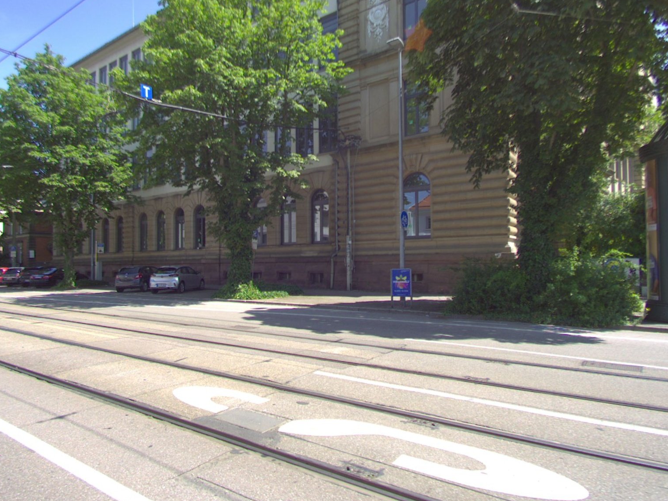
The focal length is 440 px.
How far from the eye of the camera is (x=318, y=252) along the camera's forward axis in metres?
23.9

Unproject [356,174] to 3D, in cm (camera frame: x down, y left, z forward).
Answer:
(-369, -110, 2218)

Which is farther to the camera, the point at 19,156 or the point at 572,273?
the point at 19,156

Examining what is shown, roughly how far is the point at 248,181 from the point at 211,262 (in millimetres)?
9797

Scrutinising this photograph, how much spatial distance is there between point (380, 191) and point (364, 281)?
4311 millimetres

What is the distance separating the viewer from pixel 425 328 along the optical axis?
34.3ft

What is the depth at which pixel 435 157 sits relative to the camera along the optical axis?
2010 centimetres

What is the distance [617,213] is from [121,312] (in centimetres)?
1965

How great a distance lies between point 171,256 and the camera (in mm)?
30715

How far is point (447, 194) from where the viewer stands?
1980cm

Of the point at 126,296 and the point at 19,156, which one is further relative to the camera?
the point at 19,156

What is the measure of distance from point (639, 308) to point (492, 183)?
27.6 ft

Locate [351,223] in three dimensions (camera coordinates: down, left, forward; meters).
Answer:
(-1.32, -0.85, 22.28)

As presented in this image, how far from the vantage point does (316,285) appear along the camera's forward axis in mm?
23696

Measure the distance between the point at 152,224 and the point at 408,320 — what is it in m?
25.7

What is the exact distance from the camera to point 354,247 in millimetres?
22175

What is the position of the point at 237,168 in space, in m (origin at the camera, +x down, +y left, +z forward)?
(-3.26, 3.90, 17.55)

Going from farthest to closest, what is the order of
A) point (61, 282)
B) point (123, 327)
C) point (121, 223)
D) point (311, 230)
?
point (121, 223), point (61, 282), point (311, 230), point (123, 327)

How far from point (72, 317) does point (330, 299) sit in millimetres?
9481

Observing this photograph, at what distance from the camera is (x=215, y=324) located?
11074mm

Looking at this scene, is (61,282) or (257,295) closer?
(257,295)

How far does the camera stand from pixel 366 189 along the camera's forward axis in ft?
71.8

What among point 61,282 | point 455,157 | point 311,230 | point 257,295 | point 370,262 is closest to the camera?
point 257,295
